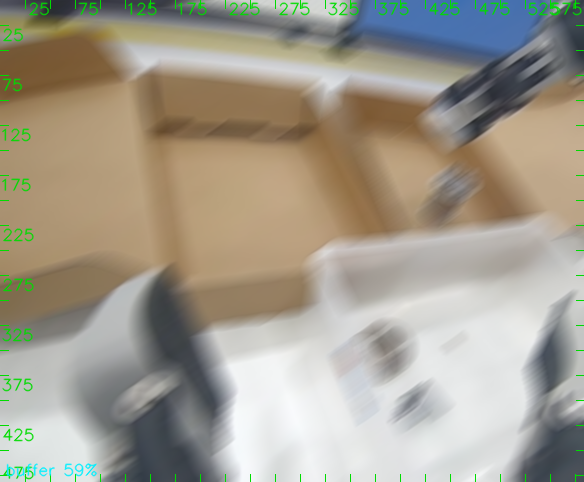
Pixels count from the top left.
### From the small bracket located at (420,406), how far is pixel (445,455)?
About 4.7 centimetres apart.

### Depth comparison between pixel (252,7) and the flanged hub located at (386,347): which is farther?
Pixel (252,7) is deeper.

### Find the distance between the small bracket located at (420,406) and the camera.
Looks like 32.2 centimetres.

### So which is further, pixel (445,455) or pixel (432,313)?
Pixel (432,313) sits farther back.

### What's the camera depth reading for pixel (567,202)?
It's 48.6 centimetres away.

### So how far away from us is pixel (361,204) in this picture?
Looks like 46.0 centimetres.

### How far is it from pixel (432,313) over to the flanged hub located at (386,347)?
It's about 8.8 centimetres.

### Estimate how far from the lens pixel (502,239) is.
Close to 39.2 centimetres.

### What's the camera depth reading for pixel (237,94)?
Somewhere near 53.4 centimetres.

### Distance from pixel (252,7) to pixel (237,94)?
I'd say 161.8 centimetres.

